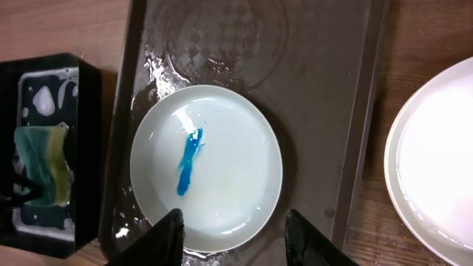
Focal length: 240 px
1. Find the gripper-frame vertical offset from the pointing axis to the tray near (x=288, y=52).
The gripper's vertical error to the tray near (x=288, y=52), expressed in its own frame, is 1.7 in up.
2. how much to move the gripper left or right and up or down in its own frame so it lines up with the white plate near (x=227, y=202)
Move the gripper 0.4 in to the left and 4.5 in down.
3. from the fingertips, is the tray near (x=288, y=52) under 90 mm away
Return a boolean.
False
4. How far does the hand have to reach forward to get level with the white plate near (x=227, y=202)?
That'd be 5.7 in.
